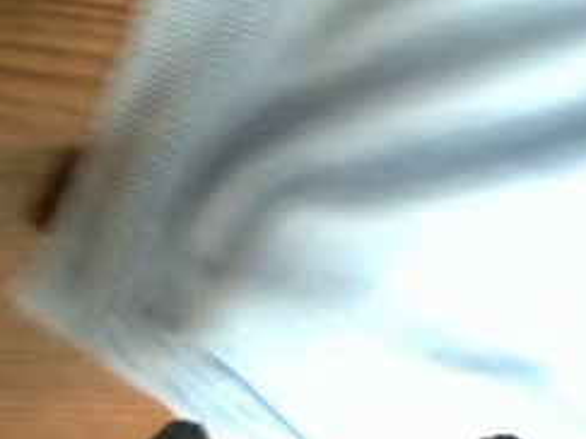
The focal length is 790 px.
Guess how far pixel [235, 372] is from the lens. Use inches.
7.2 inches
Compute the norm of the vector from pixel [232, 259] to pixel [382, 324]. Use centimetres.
3.8 centimetres
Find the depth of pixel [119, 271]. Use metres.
0.165 metres
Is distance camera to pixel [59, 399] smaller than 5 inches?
no
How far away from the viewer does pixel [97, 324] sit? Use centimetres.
17.2 centimetres
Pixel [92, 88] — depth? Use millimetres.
142 millimetres
